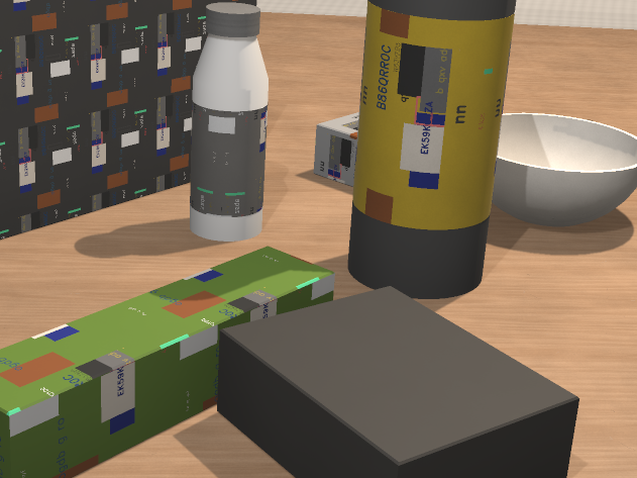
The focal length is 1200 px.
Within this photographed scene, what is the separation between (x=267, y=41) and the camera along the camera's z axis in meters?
1.164

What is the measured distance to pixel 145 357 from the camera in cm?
48.0

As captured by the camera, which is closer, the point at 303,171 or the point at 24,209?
the point at 24,209

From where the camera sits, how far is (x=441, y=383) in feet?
1.546

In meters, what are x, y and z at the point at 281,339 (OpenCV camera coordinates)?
(-0.015, 0.041, 0.499)

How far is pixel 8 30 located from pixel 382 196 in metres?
0.216

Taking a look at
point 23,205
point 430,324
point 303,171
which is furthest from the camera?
point 303,171

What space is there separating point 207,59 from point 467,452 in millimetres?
311

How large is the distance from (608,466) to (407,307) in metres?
0.110

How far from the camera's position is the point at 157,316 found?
511 mm

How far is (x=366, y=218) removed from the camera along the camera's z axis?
639 mm

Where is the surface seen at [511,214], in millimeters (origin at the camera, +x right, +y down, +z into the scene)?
(121, -15, 751)

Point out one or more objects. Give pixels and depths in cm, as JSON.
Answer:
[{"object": "box", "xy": [111, 372], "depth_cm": 46.7}, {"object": "bowl", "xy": [564, 151], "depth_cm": 81.0}]

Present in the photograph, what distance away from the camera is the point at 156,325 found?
0.503 metres

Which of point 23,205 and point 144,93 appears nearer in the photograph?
point 23,205

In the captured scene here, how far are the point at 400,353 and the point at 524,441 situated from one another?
66 mm

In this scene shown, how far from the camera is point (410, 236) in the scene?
2.056ft

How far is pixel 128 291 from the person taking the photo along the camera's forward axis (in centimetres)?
62.6
